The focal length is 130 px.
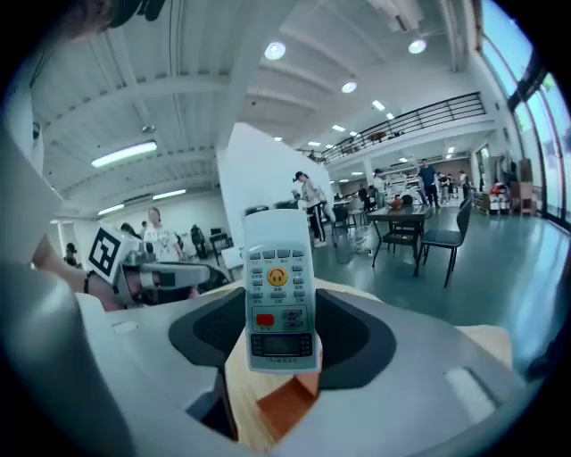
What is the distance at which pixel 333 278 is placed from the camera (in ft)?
4.72

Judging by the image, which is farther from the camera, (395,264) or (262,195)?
(262,195)

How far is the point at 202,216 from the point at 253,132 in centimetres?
340.9

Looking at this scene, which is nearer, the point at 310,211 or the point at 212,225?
the point at 310,211

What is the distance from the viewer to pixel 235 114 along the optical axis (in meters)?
1.48

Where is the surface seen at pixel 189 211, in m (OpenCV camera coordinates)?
(-3.493, -0.498, 4.401)

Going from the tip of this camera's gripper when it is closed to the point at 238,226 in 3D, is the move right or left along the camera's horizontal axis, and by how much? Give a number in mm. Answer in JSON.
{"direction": "left", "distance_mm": 934}

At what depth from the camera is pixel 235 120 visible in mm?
1611

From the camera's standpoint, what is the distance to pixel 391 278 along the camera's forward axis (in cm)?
112.7

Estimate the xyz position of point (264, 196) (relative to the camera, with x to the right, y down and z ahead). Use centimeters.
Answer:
(-47.7, -68.4, 326.6)

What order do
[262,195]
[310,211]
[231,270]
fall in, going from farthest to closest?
[262,195]
[310,211]
[231,270]

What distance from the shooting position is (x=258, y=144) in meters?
3.27

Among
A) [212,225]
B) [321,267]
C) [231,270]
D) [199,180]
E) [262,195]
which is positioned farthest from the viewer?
[212,225]

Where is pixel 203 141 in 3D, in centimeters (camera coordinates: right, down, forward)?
(-160.3, -166.7, 222.3)

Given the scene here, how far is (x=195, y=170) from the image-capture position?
3.43 metres

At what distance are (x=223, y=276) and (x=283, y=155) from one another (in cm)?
357.7

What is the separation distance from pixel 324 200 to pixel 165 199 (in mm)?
5400

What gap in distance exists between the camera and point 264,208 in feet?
9.78

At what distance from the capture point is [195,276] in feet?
0.57

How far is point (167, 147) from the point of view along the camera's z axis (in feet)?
6.33

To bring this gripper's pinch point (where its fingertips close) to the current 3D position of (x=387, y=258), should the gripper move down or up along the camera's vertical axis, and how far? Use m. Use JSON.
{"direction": "down", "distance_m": 0.394}

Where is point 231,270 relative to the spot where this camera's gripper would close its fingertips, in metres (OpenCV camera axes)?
(-0.514, 0.409, 1.148)

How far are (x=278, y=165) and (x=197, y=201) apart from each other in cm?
329.9

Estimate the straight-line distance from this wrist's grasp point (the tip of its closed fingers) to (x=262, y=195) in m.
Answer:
3.27

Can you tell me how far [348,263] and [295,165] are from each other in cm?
341.9

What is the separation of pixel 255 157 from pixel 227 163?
86.2 cm

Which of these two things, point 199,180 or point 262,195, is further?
point 199,180
